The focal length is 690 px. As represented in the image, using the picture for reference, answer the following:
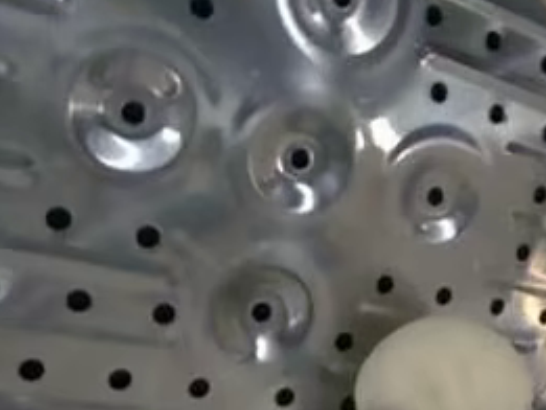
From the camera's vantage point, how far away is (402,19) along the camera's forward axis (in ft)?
0.784

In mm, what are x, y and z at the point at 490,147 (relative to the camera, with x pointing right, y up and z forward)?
(77, 21, 240)

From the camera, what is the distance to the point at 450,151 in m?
0.236

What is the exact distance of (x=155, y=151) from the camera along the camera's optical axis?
0.230 metres

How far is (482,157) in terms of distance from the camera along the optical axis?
9.36 inches

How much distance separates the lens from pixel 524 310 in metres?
0.246

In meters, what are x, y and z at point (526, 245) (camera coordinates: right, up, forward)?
(0.095, -0.015, 0.248)

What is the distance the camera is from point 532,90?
24.5 cm

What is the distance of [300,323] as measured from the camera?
0.781 feet

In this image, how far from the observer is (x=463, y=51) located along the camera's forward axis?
24.3 cm

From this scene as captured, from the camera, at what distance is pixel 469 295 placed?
0.813ft
